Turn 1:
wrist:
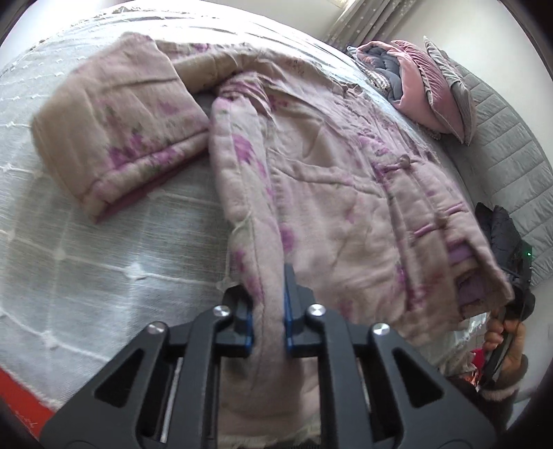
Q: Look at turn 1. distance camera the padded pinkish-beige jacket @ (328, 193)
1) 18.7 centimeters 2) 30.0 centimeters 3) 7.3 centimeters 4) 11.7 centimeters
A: 1
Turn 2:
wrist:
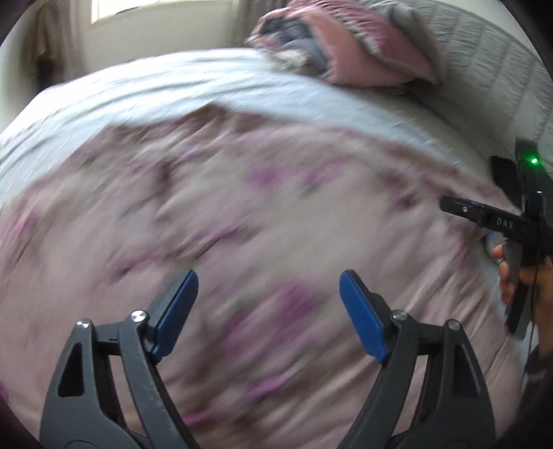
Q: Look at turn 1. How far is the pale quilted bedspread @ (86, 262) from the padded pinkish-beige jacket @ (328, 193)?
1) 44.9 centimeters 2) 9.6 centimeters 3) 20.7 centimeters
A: 3
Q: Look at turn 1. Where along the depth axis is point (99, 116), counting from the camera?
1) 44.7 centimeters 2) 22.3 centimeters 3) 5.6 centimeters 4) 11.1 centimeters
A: 4
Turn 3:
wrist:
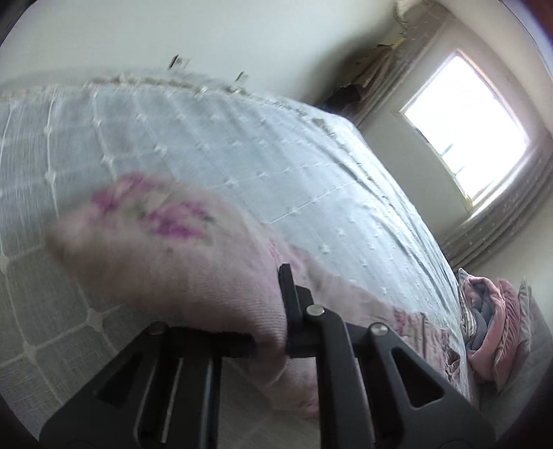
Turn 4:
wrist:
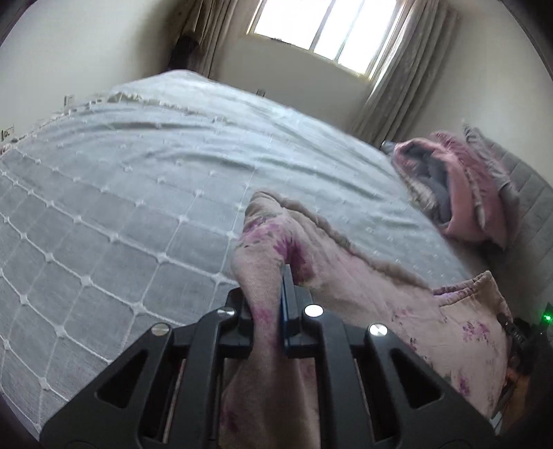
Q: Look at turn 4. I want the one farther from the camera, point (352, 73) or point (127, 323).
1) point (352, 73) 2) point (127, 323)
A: 1
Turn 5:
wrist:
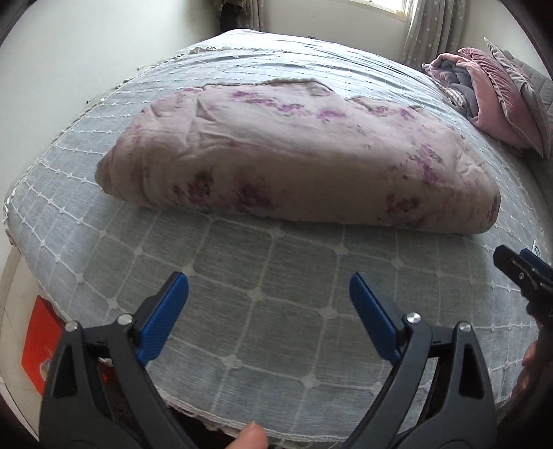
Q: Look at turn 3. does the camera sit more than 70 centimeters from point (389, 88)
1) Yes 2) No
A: 1
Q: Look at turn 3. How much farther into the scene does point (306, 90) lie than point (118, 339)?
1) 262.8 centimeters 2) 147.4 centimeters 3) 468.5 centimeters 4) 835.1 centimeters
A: 2
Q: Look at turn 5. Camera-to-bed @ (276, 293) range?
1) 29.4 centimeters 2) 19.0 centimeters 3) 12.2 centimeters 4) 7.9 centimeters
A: 2
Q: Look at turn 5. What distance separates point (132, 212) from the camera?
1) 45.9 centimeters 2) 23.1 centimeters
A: 2
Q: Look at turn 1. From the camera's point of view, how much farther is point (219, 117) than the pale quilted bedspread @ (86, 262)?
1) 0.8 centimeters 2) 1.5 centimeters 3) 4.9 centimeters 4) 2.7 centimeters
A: 3
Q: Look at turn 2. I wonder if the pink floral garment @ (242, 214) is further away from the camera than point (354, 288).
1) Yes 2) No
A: 1
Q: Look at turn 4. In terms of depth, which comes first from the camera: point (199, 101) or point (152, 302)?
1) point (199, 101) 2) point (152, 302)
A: 2
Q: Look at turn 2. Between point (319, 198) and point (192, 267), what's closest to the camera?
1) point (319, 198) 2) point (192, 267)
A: 2
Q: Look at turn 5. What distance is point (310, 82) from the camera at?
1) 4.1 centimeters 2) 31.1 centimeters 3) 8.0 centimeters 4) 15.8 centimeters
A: 2
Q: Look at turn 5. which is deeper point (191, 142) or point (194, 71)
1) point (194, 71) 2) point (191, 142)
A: 1
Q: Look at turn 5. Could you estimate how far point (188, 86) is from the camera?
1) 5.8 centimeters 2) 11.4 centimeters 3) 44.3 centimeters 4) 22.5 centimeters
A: 3
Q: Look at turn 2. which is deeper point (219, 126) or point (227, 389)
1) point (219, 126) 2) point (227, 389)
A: 1
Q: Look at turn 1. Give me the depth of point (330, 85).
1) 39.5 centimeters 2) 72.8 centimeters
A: 1
